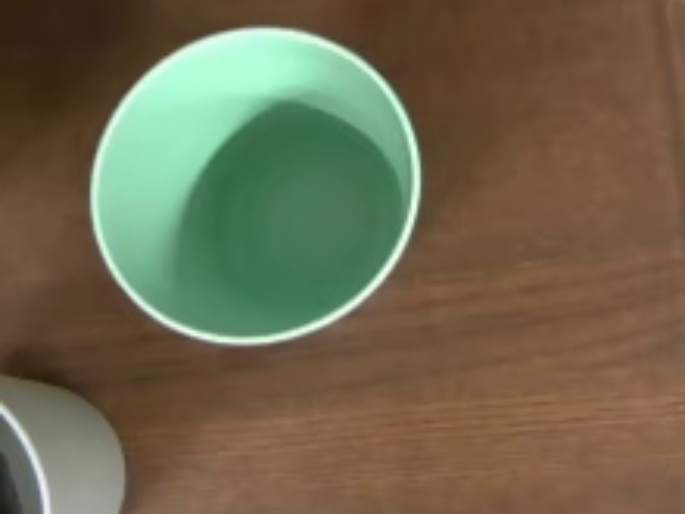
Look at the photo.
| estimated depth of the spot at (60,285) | 13 inches. |
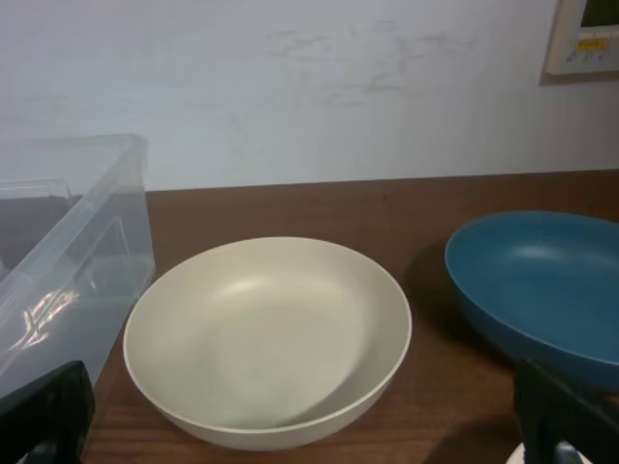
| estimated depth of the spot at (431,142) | 24 inches. |
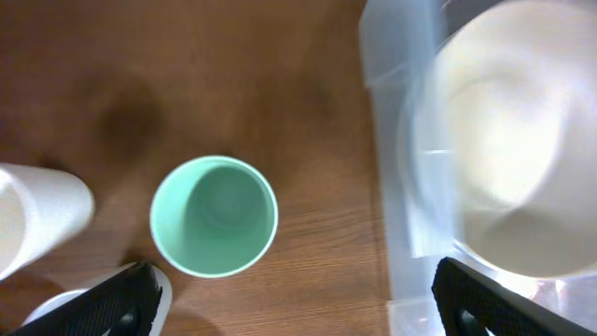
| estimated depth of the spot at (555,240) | 9 inches. |
